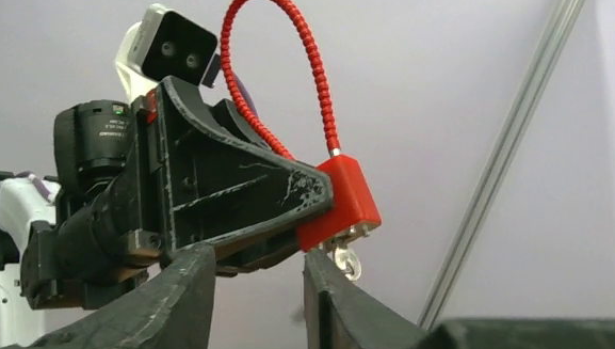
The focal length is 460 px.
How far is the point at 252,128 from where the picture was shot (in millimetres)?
258

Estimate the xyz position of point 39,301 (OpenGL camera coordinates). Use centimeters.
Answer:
(-18.7, -8.8, -30.1)

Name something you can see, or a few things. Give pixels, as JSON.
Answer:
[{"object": "key", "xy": [348, 259]}]

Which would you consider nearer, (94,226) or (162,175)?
(162,175)

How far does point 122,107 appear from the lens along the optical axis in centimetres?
31.3

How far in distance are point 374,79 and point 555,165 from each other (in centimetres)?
37.5

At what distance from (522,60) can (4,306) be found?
0.93 metres

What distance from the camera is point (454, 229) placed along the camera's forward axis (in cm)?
98.5

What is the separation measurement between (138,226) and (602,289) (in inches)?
30.99

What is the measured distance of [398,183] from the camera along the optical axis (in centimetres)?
88.9

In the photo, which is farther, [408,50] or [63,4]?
[408,50]

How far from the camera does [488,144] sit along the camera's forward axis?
94.7 cm

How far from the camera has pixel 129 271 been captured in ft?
0.91

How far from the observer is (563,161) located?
85.4 cm

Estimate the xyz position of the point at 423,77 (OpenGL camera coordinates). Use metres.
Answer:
(0.204, 0.171, -0.837)

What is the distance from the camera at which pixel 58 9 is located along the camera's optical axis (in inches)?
23.03

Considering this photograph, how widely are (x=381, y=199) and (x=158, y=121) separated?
0.69 m
